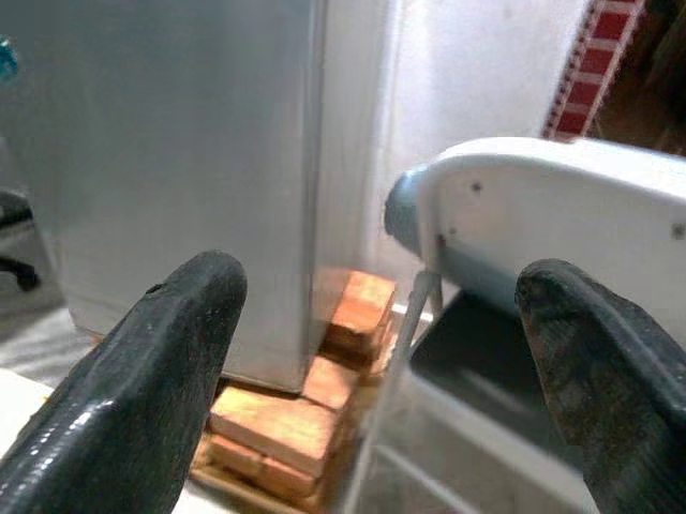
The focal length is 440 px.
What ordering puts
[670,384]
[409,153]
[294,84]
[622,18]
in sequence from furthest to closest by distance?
[409,153]
[622,18]
[294,84]
[670,384]

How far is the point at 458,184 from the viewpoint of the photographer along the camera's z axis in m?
0.416

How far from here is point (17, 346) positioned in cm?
102.2

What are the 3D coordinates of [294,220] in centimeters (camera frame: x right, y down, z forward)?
(-6.2, -4.1, 55.5)

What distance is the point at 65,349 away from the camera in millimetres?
1025

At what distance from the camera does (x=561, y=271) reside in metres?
0.087

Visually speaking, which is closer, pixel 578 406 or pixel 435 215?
pixel 578 406

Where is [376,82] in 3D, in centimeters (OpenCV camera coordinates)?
(5.9, -29.5, 75.5)

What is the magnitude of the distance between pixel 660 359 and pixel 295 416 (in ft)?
2.374

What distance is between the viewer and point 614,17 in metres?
0.660

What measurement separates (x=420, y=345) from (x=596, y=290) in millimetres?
544

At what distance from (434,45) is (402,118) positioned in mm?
143

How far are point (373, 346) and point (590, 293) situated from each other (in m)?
0.834

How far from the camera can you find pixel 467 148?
0.388 metres

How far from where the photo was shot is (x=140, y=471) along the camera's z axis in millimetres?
60

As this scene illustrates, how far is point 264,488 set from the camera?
0.771 metres

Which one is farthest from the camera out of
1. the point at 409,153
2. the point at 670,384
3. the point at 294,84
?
the point at 409,153

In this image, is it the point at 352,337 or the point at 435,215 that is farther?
the point at 352,337

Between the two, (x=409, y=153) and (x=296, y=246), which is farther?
(x=409, y=153)

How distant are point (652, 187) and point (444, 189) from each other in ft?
0.587

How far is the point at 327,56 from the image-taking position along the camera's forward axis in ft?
1.475

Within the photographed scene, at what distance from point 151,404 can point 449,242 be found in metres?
0.467

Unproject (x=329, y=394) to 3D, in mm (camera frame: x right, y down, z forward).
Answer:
(-23, 249, 763)
